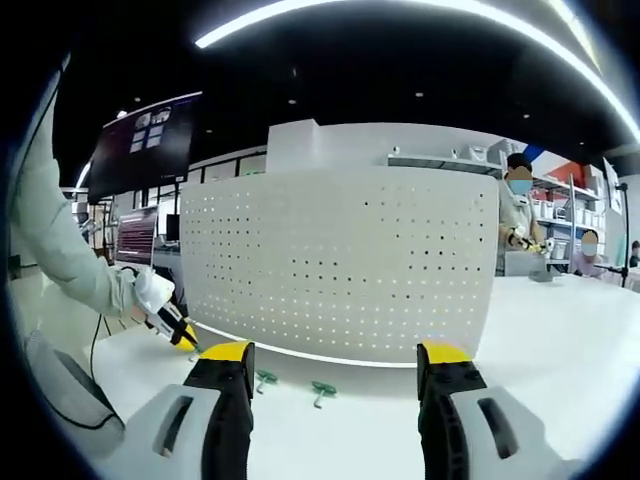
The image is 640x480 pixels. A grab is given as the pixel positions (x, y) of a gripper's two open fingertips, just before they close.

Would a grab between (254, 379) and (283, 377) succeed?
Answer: Yes

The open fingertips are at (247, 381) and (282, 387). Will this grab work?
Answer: No

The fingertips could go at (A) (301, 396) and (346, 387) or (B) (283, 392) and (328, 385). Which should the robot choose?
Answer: A

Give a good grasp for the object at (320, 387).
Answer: [[303, 387], [343, 394]]

